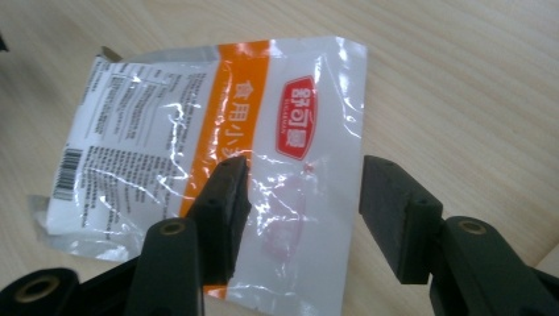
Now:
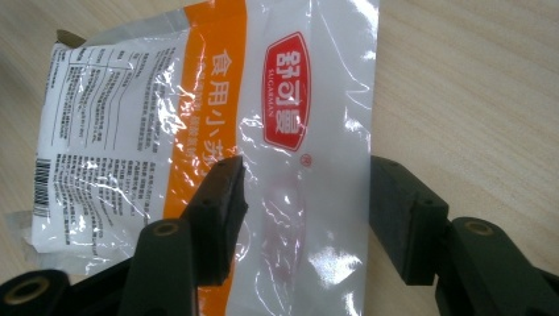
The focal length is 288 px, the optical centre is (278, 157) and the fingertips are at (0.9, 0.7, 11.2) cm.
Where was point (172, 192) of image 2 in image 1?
[192, 185]
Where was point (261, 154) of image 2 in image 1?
[272, 160]
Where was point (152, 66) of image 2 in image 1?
[184, 85]
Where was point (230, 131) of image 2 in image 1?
[247, 141]
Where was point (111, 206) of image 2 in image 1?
[134, 193]
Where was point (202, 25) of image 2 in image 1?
[230, 60]
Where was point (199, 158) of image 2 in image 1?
[218, 160]
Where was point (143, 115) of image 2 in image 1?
[173, 121]
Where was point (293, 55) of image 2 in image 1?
[305, 91]
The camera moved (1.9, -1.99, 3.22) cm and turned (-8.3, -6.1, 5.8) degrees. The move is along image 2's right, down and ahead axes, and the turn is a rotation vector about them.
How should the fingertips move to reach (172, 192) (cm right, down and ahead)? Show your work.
In image 1: (192, 185)
Lens distortion: small
Without the rotation = (192, 185) rotated by (8.3, 6.1, -5.8) degrees = (226, 150)
Parallax in x = 226 - 172 = 54 px
Pixels from centre = 226 - 278 = -52 px
Depth = (focal length · move right - pixels from centre · move ahead) / parallax = (288 · 1.9 - (-52) · 3.22) / 54 = (547.2 - (-167.44)) / 54 = 714.64 / 54 = 13.2 cm
Right of the camera = (x - centre x) · depth / focal length = (172 - 278) · 13.2 / 288 = -4.9 cm
Down from the camera = (y - centre y) · depth / focal length = (192 - 157) · 13.2 / 288 = 1.6 cm
Offset = (right, down, depth) - fingertips = (-4.9, 1.6, 13.2) - (0.9, 0.7, 11.2) = (-5.8, 0.9, 2.0) cm
Between the fingers? no
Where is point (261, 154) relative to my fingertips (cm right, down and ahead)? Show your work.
In image 1: (272, 160)
Lens distortion: small
Without the rotation = (272, 160) rotated by (8.3, 6.1, -5.8) degrees = (301, 117)
Parallax in x = 301 - 261 = 40 px
Pixels from centre = 301 - 278 = 23 px
Depth = (focal length · move right - pixels from centre · move ahead) / parallax = (288 · 1.9 - 23 · 3.22) / 40 = (547.2 - 74.06) / 40 = 473.14 / 40 = 11.8 cm
Right of the camera = (x - centre x) · depth / focal length = (261 - 278) · 11.8 / 288 = -0.7 cm
Down from the camera = (y - centre y) · depth / focal length = (154 - 157) · 11.8 / 288 = -0.1 cm
Offset = (right, down, depth) - fingertips = (-0.7, -0.1, 11.8) - (0.9, 0.7, 11.2) = (-1.6, -0.8, 0.6) cm
Between the fingers? maybe
